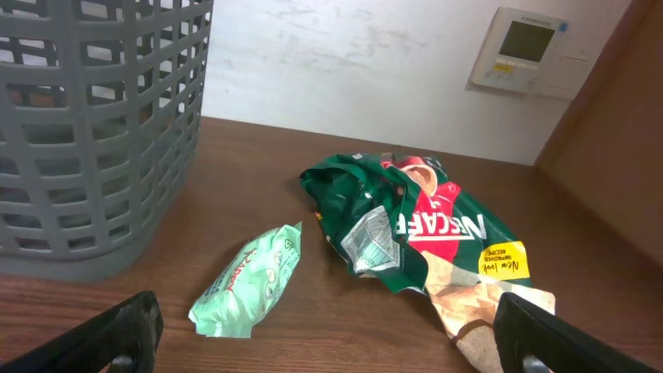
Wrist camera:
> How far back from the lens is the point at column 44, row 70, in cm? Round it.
around 16 cm
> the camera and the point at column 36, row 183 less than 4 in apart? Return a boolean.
false
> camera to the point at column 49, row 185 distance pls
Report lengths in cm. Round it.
around 20 cm
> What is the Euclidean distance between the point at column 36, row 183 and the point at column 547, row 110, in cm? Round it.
around 74 cm
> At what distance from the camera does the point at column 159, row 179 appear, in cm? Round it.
around 31 cm
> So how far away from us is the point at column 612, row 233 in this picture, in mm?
around 526 mm
